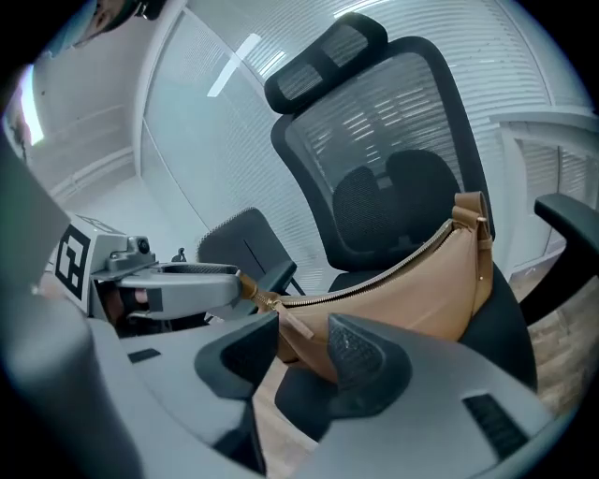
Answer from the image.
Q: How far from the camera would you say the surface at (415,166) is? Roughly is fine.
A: Approximately 23 cm
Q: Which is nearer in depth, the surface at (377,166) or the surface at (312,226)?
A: The surface at (377,166)
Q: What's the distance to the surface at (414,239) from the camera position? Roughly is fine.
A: Approximately 30 cm
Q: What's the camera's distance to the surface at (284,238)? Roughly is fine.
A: Approximately 82 cm
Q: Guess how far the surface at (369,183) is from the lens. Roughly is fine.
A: Approximately 31 cm
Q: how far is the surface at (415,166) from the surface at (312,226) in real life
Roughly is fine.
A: Approximately 51 cm
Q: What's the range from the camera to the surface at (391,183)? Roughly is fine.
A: Approximately 28 cm
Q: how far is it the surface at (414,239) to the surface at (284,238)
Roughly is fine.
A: Approximately 64 cm
